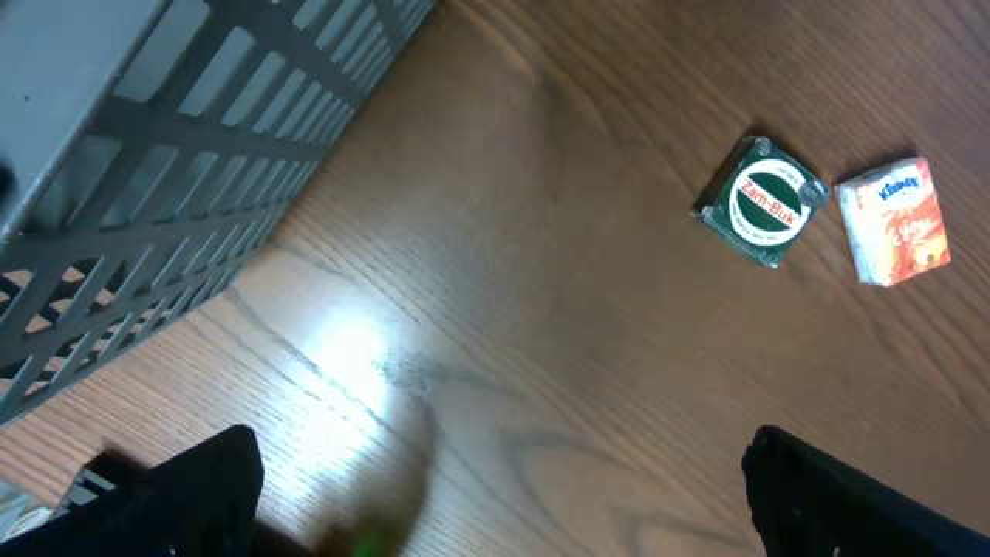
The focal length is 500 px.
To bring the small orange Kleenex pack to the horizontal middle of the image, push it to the left.
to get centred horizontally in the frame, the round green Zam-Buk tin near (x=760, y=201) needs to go left.
